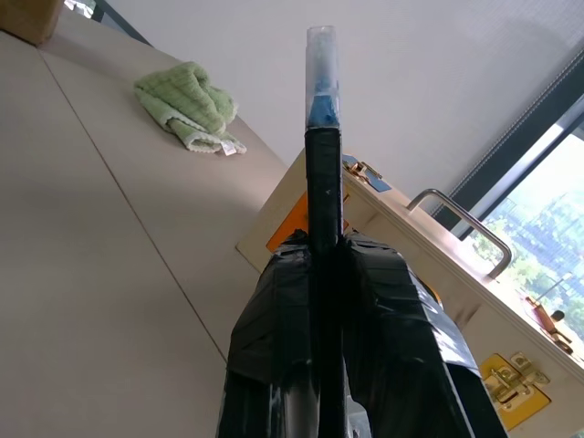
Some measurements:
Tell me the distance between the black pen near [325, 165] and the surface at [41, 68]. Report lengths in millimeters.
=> 461 millimeters.
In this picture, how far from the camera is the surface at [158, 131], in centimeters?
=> 46.7 centimeters.
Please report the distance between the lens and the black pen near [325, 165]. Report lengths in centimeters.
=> 9.3 centimeters.
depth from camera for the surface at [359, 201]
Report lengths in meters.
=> 0.297 meters.
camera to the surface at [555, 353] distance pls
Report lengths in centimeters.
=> 25.2 centimeters.
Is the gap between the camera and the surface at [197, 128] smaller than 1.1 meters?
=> Yep.
